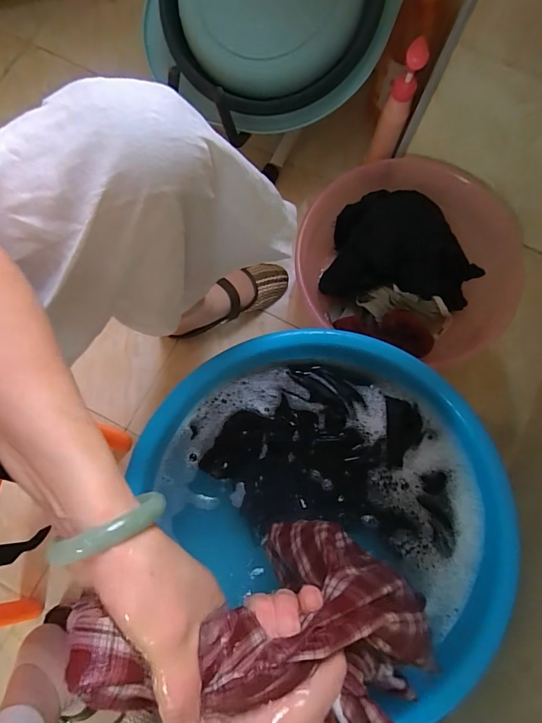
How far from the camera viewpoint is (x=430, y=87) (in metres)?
0.590

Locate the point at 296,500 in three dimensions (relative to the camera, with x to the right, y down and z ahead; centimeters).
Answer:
(3.6, 19.1, 55.4)

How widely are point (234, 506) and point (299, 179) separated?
0.597 metres

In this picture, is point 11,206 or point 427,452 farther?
point 427,452

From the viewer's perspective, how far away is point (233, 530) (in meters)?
0.543

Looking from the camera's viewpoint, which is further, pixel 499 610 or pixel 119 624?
pixel 499 610

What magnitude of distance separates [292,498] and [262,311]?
1.104 feet

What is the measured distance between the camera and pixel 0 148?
25.3 centimetres

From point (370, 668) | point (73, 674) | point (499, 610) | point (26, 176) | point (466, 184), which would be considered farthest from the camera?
point (466, 184)

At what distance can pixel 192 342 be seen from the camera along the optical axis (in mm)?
736

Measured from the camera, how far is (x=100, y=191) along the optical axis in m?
0.257

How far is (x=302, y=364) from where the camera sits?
1.921 feet

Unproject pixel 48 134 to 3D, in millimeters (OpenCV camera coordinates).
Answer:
(-139, -142, 252)

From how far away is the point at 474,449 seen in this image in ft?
1.816

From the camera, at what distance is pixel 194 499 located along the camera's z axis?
1.798 feet

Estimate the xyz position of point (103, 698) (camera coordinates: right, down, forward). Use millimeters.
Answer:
(-82, 165, 197)

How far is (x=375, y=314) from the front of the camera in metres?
0.686

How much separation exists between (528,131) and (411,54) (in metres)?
0.206

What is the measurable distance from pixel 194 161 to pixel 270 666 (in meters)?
0.324

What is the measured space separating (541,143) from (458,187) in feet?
0.397

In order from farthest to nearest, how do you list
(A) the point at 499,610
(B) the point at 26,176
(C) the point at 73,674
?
(A) the point at 499,610, (B) the point at 26,176, (C) the point at 73,674

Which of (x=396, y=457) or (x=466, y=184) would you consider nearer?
(x=396, y=457)

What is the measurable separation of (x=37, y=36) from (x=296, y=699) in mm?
1152
